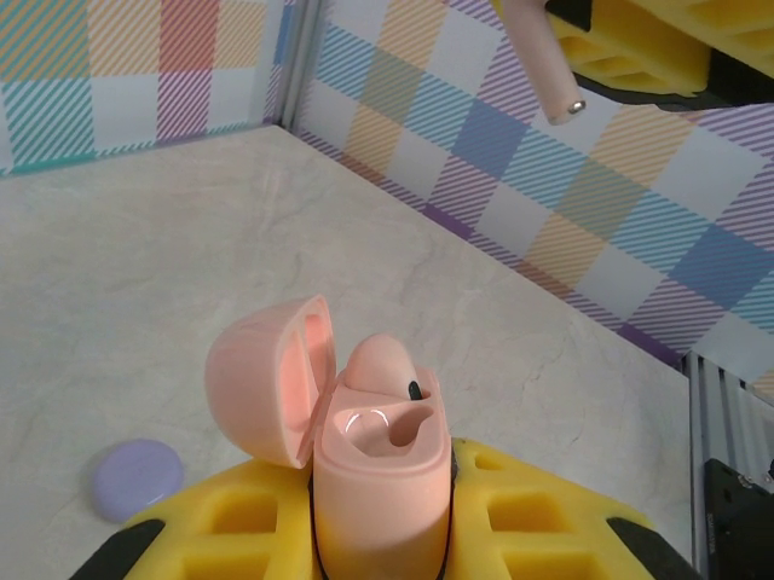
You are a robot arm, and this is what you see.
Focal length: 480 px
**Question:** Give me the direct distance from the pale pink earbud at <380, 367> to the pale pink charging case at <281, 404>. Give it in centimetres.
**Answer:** 2.5

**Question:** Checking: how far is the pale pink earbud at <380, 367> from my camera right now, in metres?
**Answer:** 0.085

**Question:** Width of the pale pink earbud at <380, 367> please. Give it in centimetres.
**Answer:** 1.2

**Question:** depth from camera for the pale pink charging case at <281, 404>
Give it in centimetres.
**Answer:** 6.4

